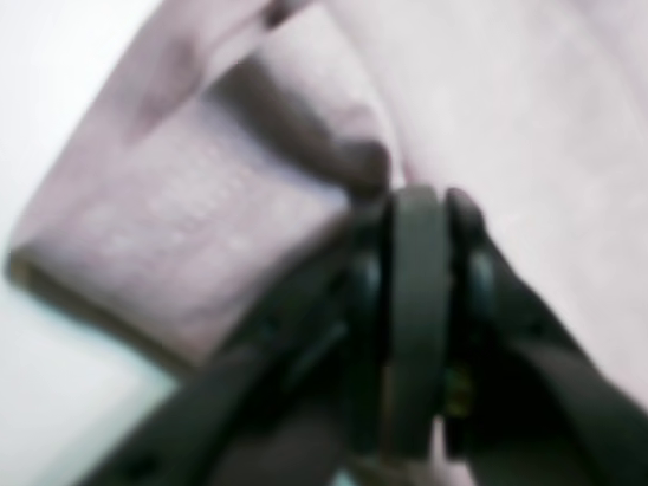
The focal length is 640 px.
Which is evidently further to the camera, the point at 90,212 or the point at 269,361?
the point at 90,212

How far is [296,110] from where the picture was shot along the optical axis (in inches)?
5.42

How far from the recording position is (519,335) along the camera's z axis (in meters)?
0.084

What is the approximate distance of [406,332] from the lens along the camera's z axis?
9.6 cm

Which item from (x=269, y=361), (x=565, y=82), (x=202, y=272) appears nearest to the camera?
(x=269, y=361)

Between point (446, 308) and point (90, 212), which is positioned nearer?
point (446, 308)

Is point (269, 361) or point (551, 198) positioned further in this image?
point (551, 198)

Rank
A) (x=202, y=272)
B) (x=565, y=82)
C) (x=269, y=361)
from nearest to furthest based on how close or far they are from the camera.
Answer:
1. (x=269, y=361)
2. (x=202, y=272)
3. (x=565, y=82)

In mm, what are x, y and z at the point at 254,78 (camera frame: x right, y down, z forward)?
(-14, -34, 137)

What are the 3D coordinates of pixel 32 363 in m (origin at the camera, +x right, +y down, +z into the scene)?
(-0.058, 0.025, 0.137)

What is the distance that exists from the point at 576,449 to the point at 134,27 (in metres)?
0.128

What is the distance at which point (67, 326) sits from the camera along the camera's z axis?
0.456 feet

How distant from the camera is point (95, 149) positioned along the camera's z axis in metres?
0.139

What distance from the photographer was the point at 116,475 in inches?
2.57

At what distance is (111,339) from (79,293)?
1.2 centimetres

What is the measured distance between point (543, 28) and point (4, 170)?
13.7 centimetres

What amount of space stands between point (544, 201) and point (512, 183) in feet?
0.038

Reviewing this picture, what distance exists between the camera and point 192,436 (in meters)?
0.069

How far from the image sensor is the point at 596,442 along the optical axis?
2.49 inches

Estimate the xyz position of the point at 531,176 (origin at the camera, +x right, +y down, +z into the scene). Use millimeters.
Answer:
(56, -18, 168)

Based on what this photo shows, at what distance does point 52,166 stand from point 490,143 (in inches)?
4.00

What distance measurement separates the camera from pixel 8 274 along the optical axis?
137 millimetres

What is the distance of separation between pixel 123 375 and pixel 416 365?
0.235 ft
